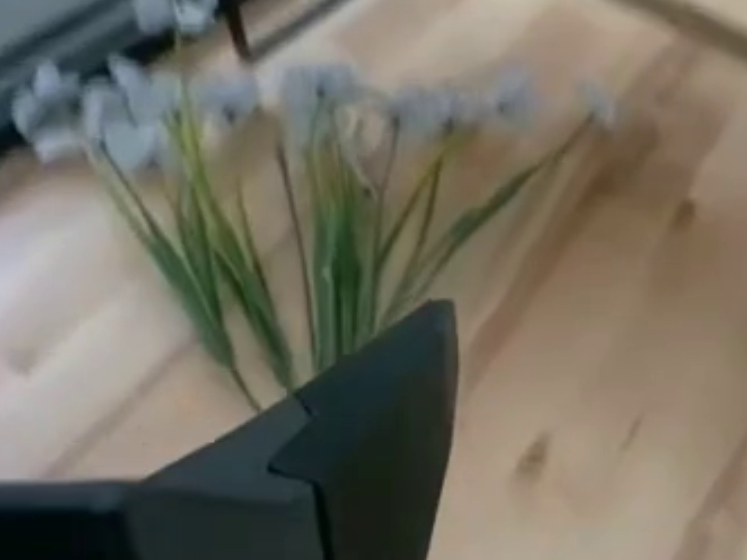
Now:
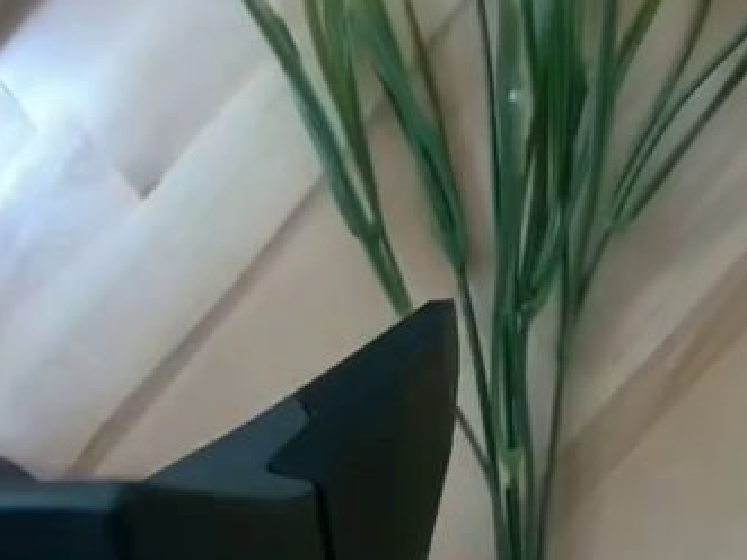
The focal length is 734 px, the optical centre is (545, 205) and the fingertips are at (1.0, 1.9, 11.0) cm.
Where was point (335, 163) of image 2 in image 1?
[206, 324]
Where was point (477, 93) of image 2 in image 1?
[295, 288]
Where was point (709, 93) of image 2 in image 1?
[426, 275]
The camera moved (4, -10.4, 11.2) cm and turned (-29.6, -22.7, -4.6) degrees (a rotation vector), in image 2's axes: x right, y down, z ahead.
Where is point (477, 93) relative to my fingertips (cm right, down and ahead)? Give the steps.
Same point in image 1: (295, 288)
Lens distortion: small
Corrected for the turn = (295, 288) rotated by (29.6, 22.7, 4.6) degrees = (604, -117)
Shift in y = -117 - 93 = -210 px
Pixels from centre = -117 - 205 = -322 px
Depth = (focal length × move down - pixels from centre × move ahead) / shift = (734 × (-10.4) - (-322) × 11.2) / (-210) = (-7633.6 - (-3606.4)) / (-210) = -4027.2 / (-210) = 19.2 cm
Right of the camera = (x - centre x) × depth / focal length = (477 - 545) × 19.2 / 734 = -1.8 cm
Down from the camera = (y - centre y) × depth / focal length = (93 - 205) × 19.2 / 734 = -2.9 cm
From the fingertips = (right, down, depth) - fingertips = (-1.8, -2.9, 19.2) - (1.0, 1.9, 11.0) = (-2.8, -4.8, 8.2) cm
Would closing now pinch that exact spot? no
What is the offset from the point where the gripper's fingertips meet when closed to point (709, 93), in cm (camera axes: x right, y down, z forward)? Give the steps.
Same point in image 1: (426, 275)
Lens distortion: small
Corrected for the turn = (426, 275) rotated by (29.6, 22.7, 4.6) degrees = (742, -130)
Shift in y = -130 - 93 = -223 px
Pixels from centre = -130 - 205 = -335 px
Depth = (focal length × move down - pixels from centre × move ahead) / shift = (734 × (-10.4) - (-335) × 11.2) / (-223) = (-7633.6 - (-3752)) / (-223) = -3881.6 / (-223) = 17.4 cm
Right of the camera = (x - centre x) × depth / focal length = (709 - 545) × 17.4 / 734 = 3.9 cm
Down from the camera = (y - centre y) × depth / focal length = (93 - 205) × 17.4 / 734 = -2.7 cm
From the fingertips = (right, down, depth) - fingertips = (3.9, -2.7, 17.4) - (1.0, 1.9, 11.0) = (2.9, -4.6, 6.4) cm
Would closing now pinch that exact spot? no
